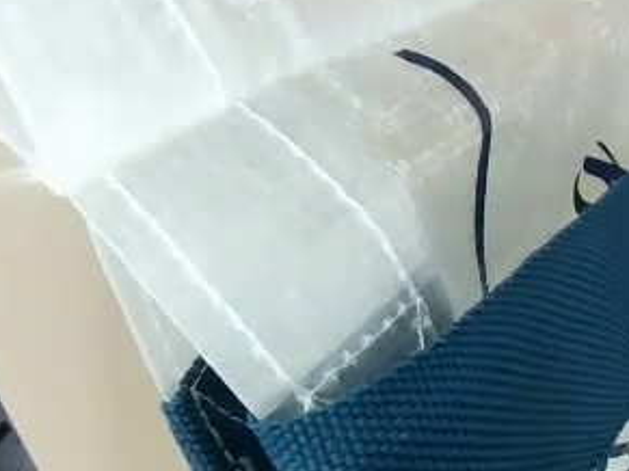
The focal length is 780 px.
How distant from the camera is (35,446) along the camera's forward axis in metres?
0.688

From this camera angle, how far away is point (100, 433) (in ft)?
2.055

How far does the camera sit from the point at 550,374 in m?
0.102

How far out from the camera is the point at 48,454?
68.5cm

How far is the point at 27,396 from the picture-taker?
658 millimetres

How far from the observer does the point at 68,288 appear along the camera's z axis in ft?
1.865

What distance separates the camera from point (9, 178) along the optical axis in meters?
0.551
